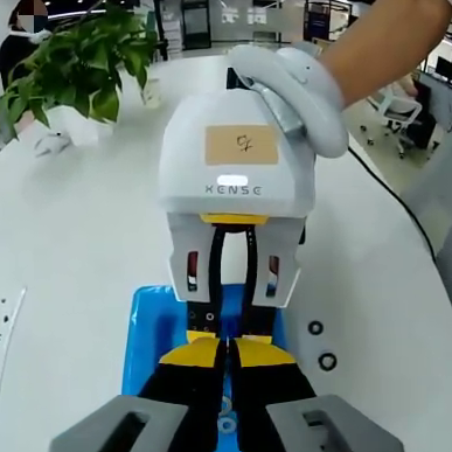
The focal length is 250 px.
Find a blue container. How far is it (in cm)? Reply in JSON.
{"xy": [157, 314], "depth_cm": 22.0}
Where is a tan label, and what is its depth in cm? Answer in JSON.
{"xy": [229, 144], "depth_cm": 8.3}
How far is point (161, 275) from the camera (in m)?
0.269
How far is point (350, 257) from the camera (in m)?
0.270
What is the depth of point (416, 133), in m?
1.654
